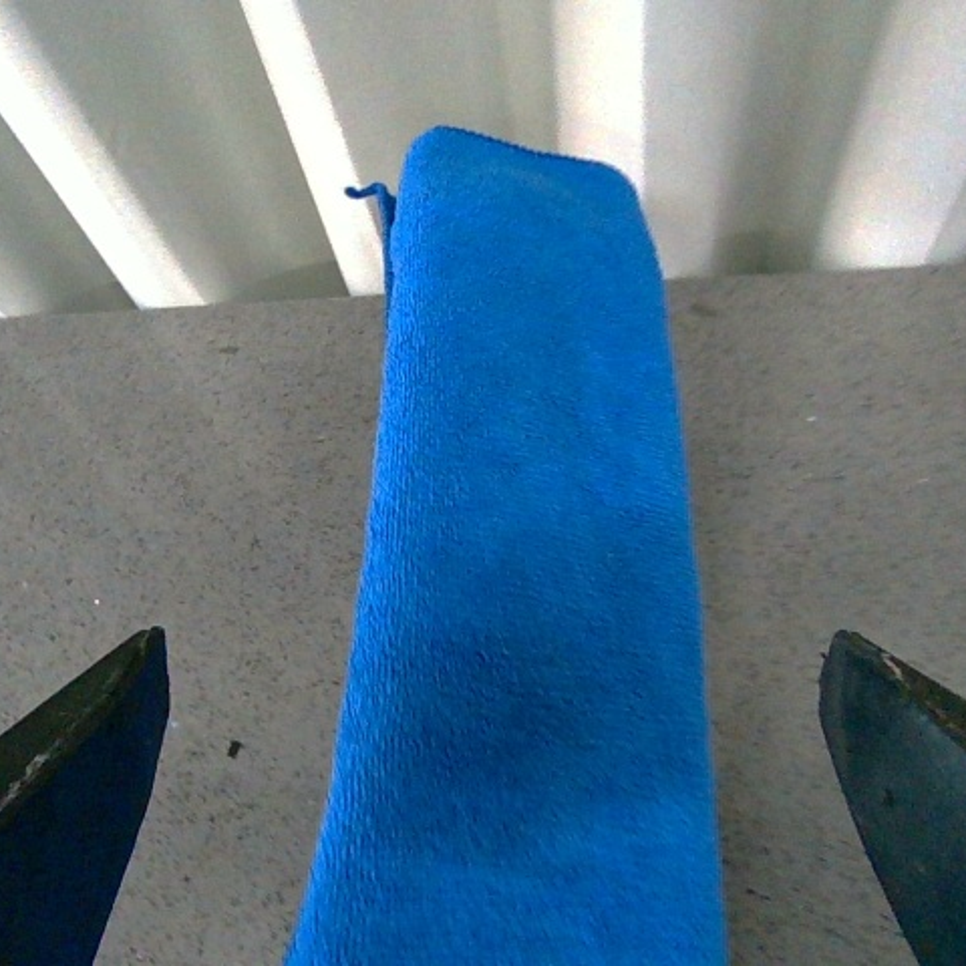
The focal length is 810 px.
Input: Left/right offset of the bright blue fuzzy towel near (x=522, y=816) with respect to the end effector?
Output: About 1.8 cm to the right.
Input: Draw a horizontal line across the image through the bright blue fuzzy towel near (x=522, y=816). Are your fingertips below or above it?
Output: The fingertips appear above the bright blue fuzzy towel near (x=522, y=816) in the image.
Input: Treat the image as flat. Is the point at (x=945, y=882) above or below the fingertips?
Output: In the image, the point at (x=945, y=882) is below the fingertips.
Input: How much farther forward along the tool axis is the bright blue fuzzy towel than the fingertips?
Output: Looks like 5.3 cm.
